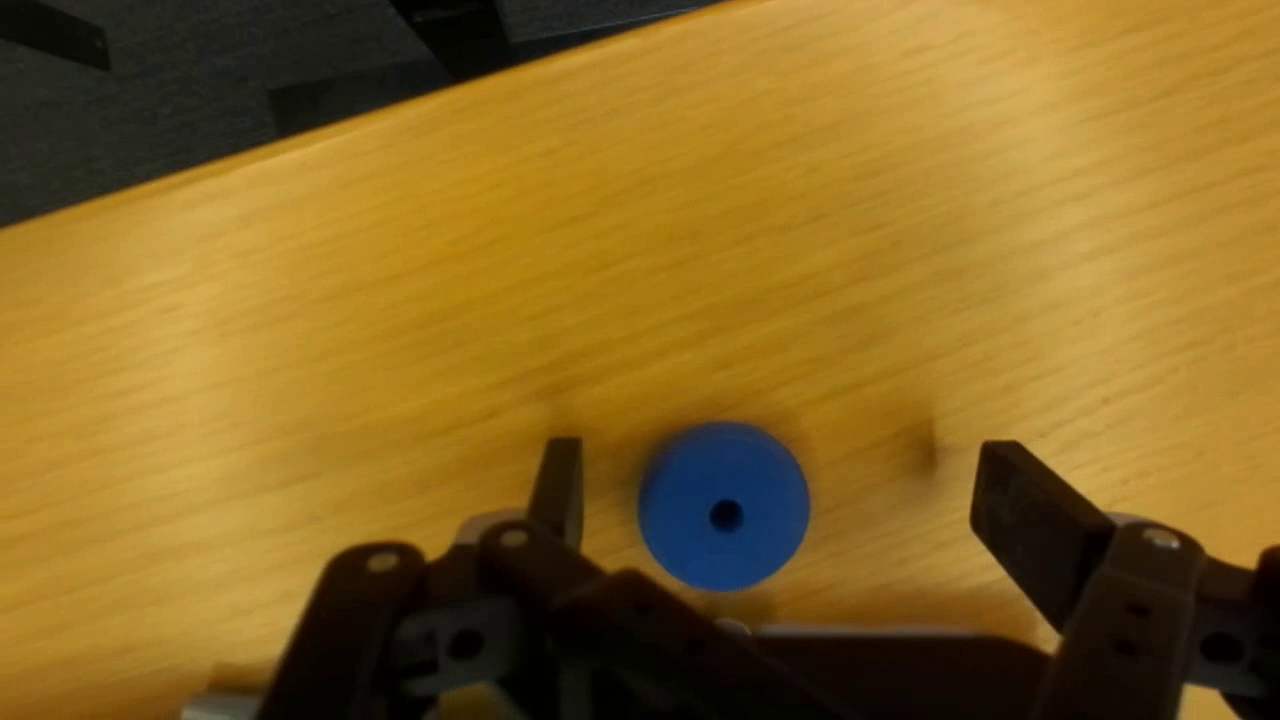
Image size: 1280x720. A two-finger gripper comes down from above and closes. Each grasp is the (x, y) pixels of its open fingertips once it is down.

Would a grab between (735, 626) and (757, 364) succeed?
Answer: Yes

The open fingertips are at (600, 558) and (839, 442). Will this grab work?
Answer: Yes

